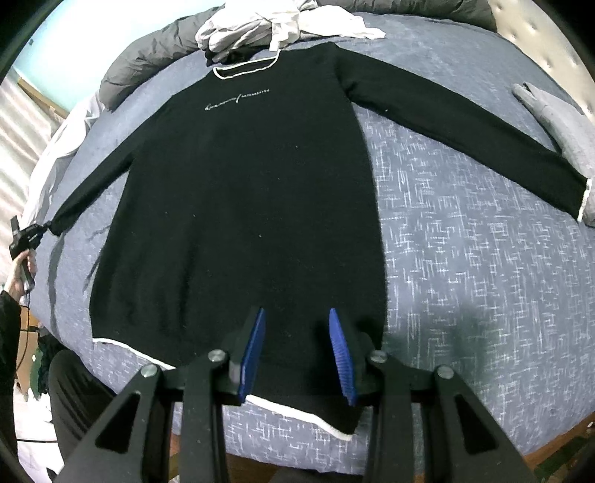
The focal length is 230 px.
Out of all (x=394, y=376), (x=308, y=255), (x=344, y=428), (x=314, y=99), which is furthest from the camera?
(x=314, y=99)

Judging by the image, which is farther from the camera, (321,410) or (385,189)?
(385,189)

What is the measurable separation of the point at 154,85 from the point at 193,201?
0.772m

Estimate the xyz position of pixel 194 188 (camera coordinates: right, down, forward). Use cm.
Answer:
(-13.6, -8.6, 27.1)

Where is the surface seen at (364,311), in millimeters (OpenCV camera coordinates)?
(53, 45, 171)

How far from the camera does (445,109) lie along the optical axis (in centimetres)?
21.0

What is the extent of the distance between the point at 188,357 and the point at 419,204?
270 millimetres

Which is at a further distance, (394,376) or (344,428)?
(344,428)

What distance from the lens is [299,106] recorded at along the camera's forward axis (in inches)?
10.79

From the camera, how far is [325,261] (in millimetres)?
196

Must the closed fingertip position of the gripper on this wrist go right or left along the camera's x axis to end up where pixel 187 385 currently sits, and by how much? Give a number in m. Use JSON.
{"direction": "left", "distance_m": 0.038}

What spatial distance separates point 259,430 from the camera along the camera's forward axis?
15.9cm

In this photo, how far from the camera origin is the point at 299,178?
233mm

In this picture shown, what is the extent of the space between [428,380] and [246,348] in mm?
71

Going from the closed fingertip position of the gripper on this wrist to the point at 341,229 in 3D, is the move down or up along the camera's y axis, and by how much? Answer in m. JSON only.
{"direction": "up", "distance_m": 0.058}

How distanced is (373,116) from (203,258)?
275 millimetres

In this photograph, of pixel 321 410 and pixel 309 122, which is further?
pixel 309 122

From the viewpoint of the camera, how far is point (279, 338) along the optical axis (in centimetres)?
18.1

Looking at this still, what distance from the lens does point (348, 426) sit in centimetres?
13.2

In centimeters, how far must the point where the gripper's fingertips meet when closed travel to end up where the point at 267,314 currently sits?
6.9

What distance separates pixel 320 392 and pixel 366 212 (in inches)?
6.36

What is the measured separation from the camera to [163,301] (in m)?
0.222

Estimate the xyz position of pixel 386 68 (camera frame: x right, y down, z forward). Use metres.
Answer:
(0.144, -0.299, 0.257)

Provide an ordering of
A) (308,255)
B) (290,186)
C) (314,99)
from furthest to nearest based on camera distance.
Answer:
(314,99) → (290,186) → (308,255)

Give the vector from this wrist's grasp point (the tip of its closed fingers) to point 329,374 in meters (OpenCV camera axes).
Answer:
(0.024, 0.058, 0.031)

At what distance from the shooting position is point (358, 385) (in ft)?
0.221
